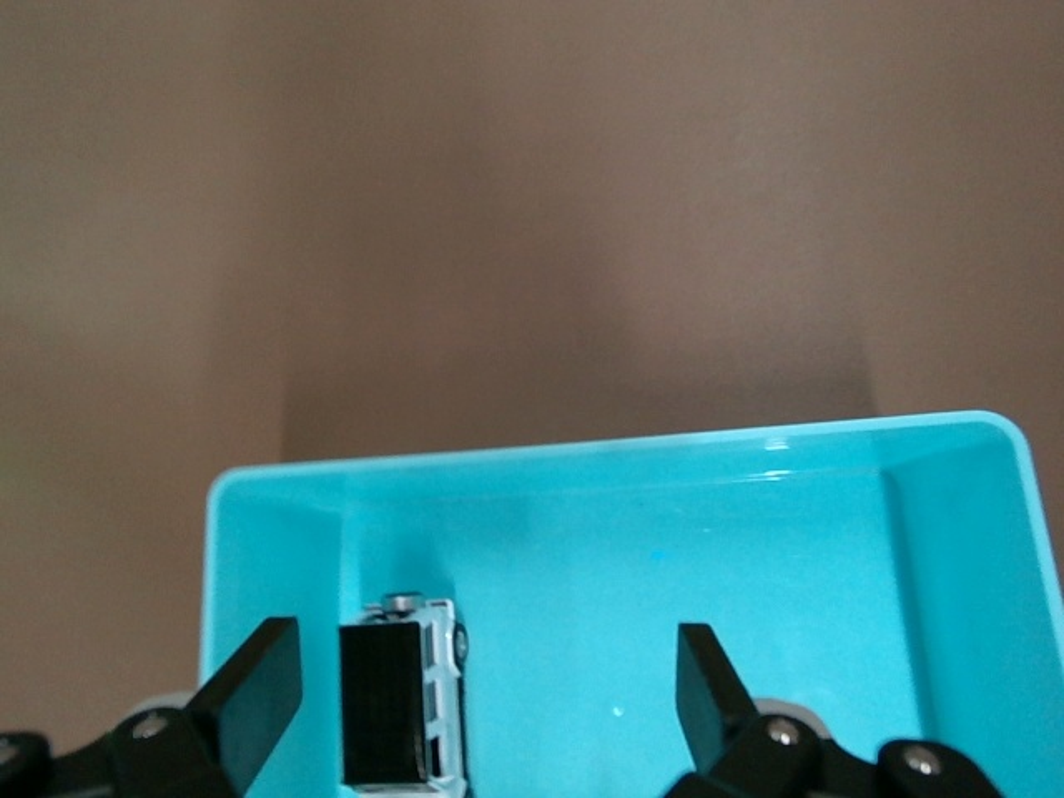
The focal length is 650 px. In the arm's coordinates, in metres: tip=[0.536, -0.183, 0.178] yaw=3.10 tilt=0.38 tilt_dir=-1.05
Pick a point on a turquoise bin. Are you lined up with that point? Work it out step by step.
Turquoise bin: pixel (665, 454)
Spot straight below the gripper: (583, 582)
Offset right in the picture ≈ 0.046 m
Offset up in the picture ≈ 0.056 m
Picture right, in the arm's axes = (cos(yaw), sin(yaw)) = (cos(3.10), sin(3.10)) = (-0.999, 0.042)
Picture up, in the arm's axes = (-sin(yaw), cos(yaw)) = (-0.042, -0.999)
Move = offset right × picture right + offset up × picture up = 0.046 × (-0.999, 0.042) + 0.056 × (-0.042, -0.999) = (-0.048, -0.054) m
Goal = tip + move = (0.536, -0.183) + (-0.048, -0.054) = (0.488, -0.237) m
Length of the move = √((-0.048)² + (-0.054)²) = 0.072 m
Lined up (within 0.02 m)? 0.072 ≥ 0.02, so no
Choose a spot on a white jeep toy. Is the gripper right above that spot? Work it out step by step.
White jeep toy: pixel (403, 695)
Spot straight below the gripper: (583, 582)
Offset right in the picture ≈ -0.079 m
Offset up in the picture ≈ -0.048 m
Picture right, in the arm's axes = (cos(yaw), sin(yaw)) = (cos(3.10), sin(3.10)) = (-0.999, 0.042)
Picture up, in the arm's axes = (-sin(yaw), cos(yaw)) = (-0.042, -0.999)
Move = offset right × picture right + offset up × picture up = -0.079 × (-0.999, 0.042) + (-0.048) × (-0.042, -0.999) = (0.081, 0.045) m
Goal = tip + move = (0.536, -0.183) + (0.081, 0.045) = (0.617, -0.138) m
Length of the move = √(0.081² + 0.045²) = 0.093 m
Lined up (within 0.02 m)? 0.093 ≥ 0.02, so no
